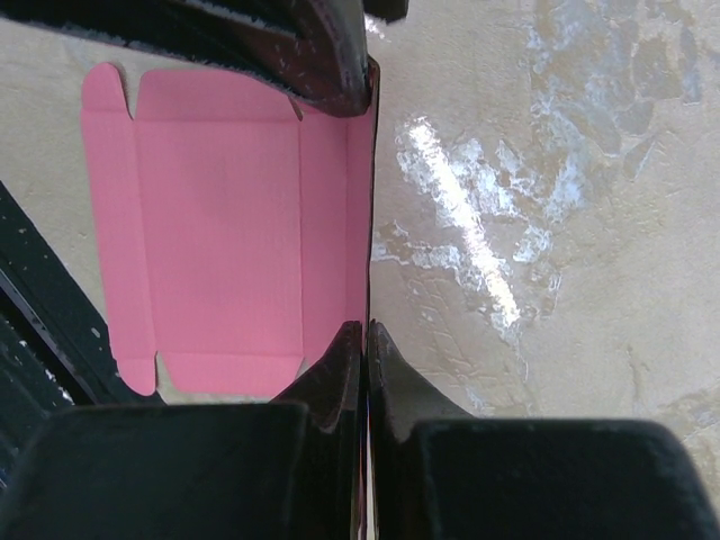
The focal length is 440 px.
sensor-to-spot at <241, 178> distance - 0.21 m
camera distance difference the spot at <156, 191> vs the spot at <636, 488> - 0.18 m
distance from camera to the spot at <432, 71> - 0.20 m
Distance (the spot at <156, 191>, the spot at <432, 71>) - 0.14 m
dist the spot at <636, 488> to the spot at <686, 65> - 0.24 m
